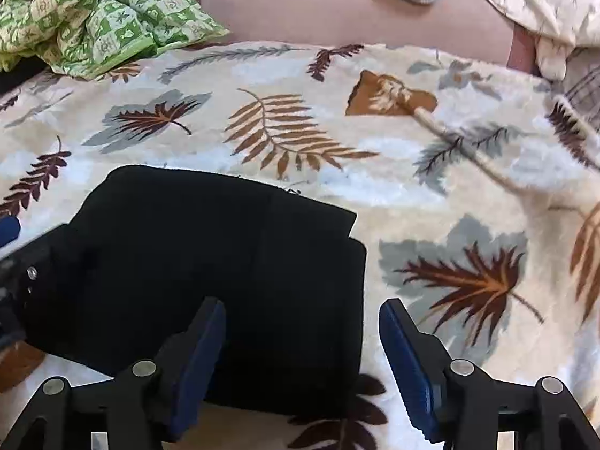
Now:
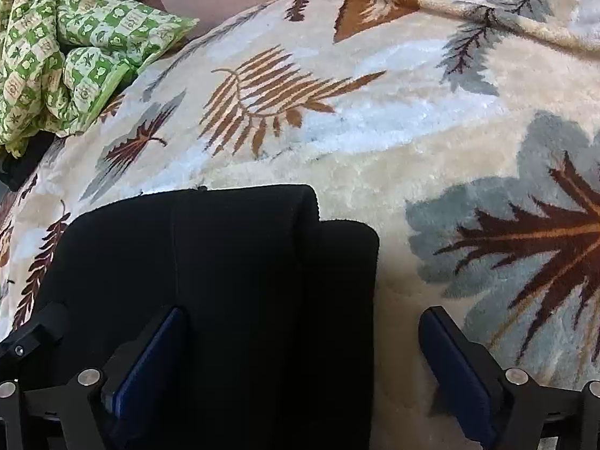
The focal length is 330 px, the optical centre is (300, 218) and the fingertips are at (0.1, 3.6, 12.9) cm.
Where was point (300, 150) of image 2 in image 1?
[316, 186]
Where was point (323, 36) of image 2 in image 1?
[337, 104]
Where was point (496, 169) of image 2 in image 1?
[434, 238]
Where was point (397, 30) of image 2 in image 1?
[393, 126]
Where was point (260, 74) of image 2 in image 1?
[284, 113]
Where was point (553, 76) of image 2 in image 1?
[484, 196]
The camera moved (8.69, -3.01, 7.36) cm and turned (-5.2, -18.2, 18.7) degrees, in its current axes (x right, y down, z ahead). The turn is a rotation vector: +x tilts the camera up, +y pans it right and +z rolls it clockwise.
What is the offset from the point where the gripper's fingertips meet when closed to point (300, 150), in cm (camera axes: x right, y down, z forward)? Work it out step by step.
Match in image 1: (316, 186)
Lens distortion: small
With the camera's turn undone = (316, 186) rotated by (5.2, 18.2, -18.7) degrees = (408, 131)
Disparity in x = 408 - 300 = 108 px
Pixels from centre = 408 - 300 = 108 px
Depth = (focal length * move right - pixels from centre * move ahead) / disparity = (330 * 8.69 - 108 * 7.36) / 108 = (2867.7 - 794.88) / 108 = 2072.82 / 108 = 19.2 cm
Right of the camera = (x - centre x) * depth / focal length = (300 - 300) * 19.2 / 330 = 0.0 cm
Down from the camera = (y - centre y) * depth / focal length = (150 - 218) * 19.2 / 330 = -4.0 cm
Offset = (right, down, depth) - fingertips = (0.0, -4.0, 19.2) - (0.1, 3.6, 12.9) = (-0.1, -7.6, 6.3) cm
Would closing now pinch that exact spot? no
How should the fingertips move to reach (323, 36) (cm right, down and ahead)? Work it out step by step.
Match in image 1: (337, 104)
Lens distortion: noticeable, but triangulation still works here
With the camera's turn undone = (337, 104) rotated by (5.2, 18.2, -18.7) degrees = (403, 35)
Disparity in x = 403 - 323 = 80 px
Pixels from centre = 403 - 300 = 103 px
Depth = (focal length * move right - pixels from centre * move ahead) / disparity = (330 * 8.69 - 103 * 7.36) / 80 = (2867.7 - 758.08) / 80 = 2109.62 / 80 = 26.4 cm
Right of the camera ≈ 2.0 cm
Down from the camera ≈ -16.4 cm
Offset = (right, down, depth) - fingertips = (2.0, -16.4, 26.4) - (0.1, 3.6, 12.9) = (1.9, -20.0, 13.5) cm
Would closing now pinch that exact spot? no
